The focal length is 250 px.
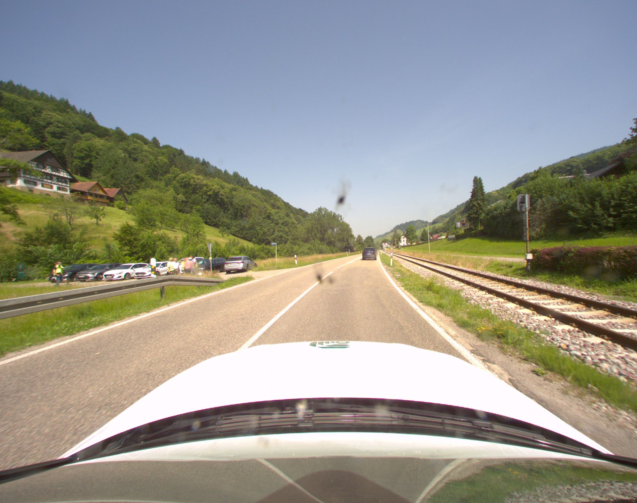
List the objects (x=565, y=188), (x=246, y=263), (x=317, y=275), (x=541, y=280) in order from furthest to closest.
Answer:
1. (x=565, y=188)
2. (x=246, y=263)
3. (x=317, y=275)
4. (x=541, y=280)

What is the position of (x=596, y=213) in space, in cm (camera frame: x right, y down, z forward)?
(4263, -580, 3630)

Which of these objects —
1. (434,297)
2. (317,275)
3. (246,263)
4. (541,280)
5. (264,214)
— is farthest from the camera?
(264,214)

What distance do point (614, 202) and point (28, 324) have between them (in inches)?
2317

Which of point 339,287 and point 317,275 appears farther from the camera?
point 317,275

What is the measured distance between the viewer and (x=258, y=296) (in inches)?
337

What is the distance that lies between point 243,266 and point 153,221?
3865cm

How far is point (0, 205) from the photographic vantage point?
32.5m

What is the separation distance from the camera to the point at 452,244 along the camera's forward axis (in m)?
68.2

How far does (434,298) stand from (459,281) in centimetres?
493

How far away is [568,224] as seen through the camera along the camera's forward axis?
131 ft

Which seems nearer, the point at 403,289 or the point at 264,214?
the point at 403,289

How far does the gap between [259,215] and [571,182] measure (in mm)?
71442

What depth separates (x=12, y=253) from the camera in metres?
39.9

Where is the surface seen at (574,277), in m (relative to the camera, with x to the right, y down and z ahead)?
(10.28, 1.02, 9.58)

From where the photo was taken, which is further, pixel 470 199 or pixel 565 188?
pixel 470 199

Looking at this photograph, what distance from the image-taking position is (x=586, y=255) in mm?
9545

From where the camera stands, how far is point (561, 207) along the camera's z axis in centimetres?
4070

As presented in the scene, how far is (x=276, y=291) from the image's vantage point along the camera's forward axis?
955cm

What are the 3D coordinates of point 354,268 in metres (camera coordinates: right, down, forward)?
(2.80, 1.33, 19.22)

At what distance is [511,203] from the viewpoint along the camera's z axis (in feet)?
178

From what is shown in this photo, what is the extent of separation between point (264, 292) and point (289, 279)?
4228 mm

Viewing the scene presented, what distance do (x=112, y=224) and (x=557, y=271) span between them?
318 feet
